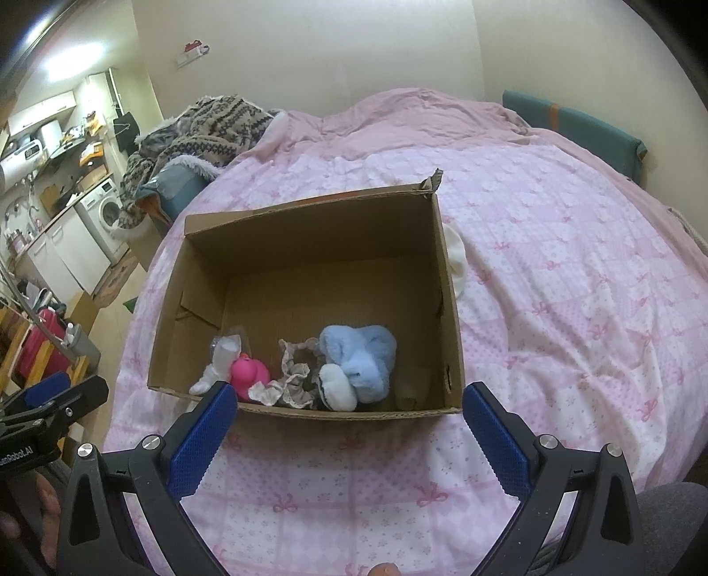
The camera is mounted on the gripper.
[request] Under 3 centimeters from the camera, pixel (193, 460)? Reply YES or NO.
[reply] NO
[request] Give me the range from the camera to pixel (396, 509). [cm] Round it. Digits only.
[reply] 18
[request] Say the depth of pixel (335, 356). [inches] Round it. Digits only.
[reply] 9
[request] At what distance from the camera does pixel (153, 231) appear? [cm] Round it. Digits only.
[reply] 67
